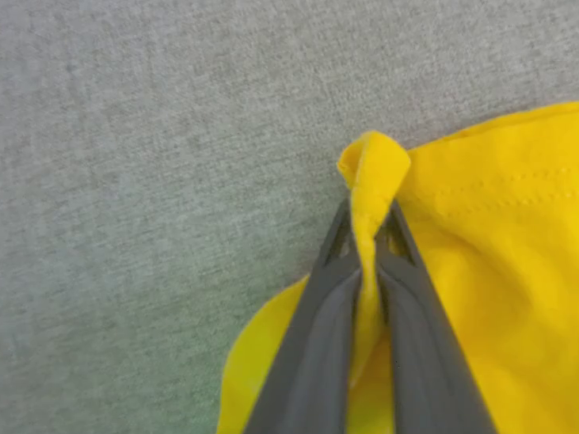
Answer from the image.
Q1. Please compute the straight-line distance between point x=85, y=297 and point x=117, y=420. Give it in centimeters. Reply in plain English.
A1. As the crow flies, point x=85, y=297 to point x=117, y=420 is 3.0 cm.

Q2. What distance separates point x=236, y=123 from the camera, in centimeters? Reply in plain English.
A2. Point x=236, y=123 has a depth from the camera of 9.3 cm.

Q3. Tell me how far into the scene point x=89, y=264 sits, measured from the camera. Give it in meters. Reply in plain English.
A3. The range from the camera to point x=89, y=264 is 0.101 m.

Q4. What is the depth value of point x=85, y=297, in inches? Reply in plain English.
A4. Point x=85, y=297 is at a depth of 4.0 in.

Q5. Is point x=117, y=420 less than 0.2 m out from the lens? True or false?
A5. true

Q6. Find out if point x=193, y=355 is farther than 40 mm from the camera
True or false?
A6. true

